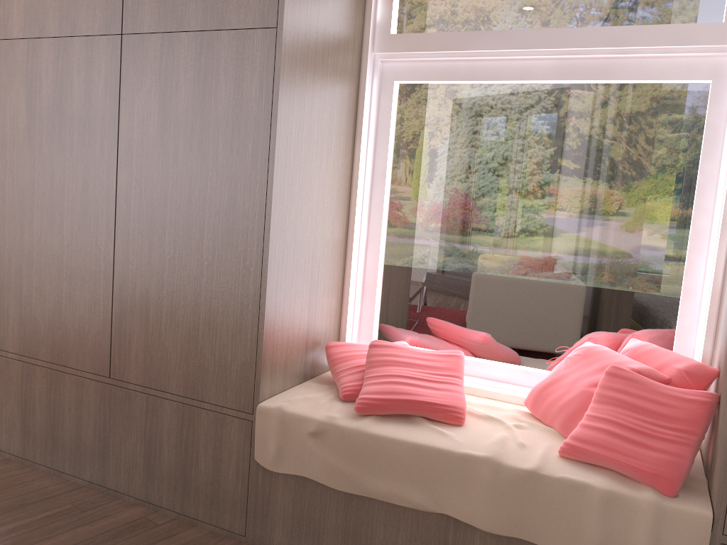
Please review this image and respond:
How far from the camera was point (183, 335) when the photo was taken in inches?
91.4

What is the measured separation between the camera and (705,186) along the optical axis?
220cm

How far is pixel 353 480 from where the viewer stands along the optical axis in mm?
2039

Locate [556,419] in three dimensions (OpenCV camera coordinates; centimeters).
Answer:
(65, 49, 211)

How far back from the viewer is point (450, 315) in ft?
8.66

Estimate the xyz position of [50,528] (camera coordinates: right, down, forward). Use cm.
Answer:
(-113, 92, 227)

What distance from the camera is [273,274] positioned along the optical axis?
218cm

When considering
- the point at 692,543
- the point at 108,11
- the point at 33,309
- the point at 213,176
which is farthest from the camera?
the point at 33,309

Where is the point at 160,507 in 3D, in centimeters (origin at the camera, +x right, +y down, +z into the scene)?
(-78, 91, 243)

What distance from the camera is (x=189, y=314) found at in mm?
2302

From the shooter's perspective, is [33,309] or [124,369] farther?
[33,309]

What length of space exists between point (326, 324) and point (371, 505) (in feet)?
2.61

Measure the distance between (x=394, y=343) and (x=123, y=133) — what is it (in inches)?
51.1

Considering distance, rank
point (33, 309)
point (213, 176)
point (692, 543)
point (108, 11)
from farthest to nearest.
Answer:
point (33, 309)
point (108, 11)
point (213, 176)
point (692, 543)

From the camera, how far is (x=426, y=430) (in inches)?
80.7

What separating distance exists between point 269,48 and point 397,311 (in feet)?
3.98

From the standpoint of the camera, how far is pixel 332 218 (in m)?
2.53

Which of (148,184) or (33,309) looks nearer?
(148,184)

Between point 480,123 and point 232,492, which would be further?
point 480,123

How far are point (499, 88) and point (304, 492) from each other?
5.53ft

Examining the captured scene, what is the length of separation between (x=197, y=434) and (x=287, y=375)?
0.40 meters

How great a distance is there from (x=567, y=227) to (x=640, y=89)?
1.81 feet

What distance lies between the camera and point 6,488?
2.52 metres
